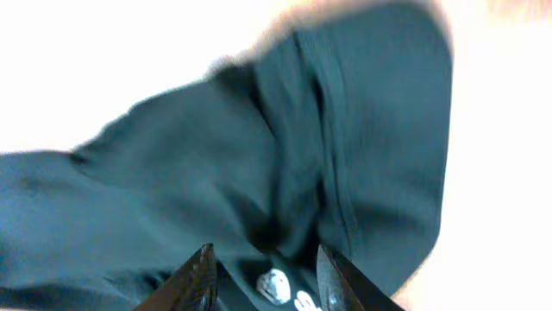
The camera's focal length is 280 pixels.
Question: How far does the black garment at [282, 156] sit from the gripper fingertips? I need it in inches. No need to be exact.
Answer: approximately 3 inches

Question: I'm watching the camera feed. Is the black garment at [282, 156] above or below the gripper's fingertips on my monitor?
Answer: above

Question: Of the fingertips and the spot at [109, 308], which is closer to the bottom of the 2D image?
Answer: the spot at [109, 308]

